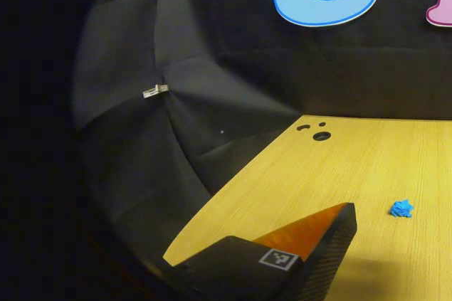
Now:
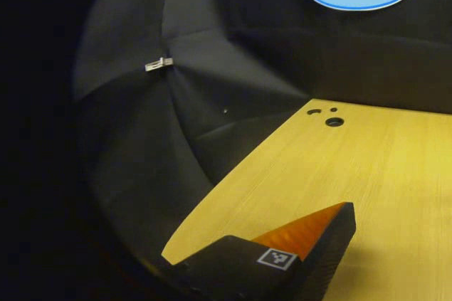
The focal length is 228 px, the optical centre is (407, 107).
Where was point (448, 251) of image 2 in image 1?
[423, 260]
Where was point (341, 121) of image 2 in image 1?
[328, 135]
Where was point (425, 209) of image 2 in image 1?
[403, 217]
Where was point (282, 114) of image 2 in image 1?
[276, 131]
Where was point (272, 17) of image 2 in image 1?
[253, 40]
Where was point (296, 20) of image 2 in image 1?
[275, 41]
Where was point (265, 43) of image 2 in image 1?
[250, 65]
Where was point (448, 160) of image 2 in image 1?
[431, 166]
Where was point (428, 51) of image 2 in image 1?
[403, 58]
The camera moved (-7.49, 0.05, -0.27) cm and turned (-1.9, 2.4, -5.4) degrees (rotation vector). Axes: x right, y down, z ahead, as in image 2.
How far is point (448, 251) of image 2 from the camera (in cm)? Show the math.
In image 1: (423, 260)
Lens distortion: too large to triangulate
Depth ≈ 28.2 cm
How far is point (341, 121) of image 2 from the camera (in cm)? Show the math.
In image 1: (328, 135)
Lens distortion: too large to triangulate
Depth ≈ 62.3 cm
